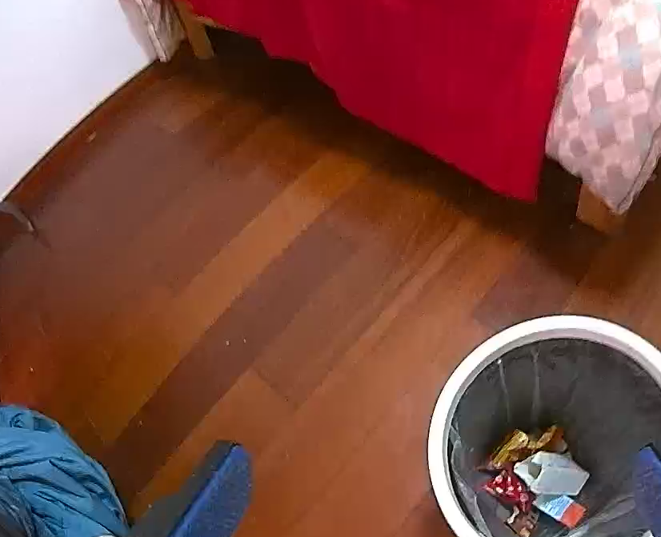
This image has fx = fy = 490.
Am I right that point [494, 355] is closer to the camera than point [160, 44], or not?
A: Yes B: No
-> A
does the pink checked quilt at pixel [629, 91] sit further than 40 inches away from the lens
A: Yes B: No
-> B
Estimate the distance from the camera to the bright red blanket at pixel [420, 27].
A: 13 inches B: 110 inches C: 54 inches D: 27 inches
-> D
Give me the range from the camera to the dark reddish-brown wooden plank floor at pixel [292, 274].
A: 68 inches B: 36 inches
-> B
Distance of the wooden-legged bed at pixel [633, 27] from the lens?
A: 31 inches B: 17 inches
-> B
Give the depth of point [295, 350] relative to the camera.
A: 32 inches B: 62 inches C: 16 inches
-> A
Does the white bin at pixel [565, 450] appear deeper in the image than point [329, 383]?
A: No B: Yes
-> A
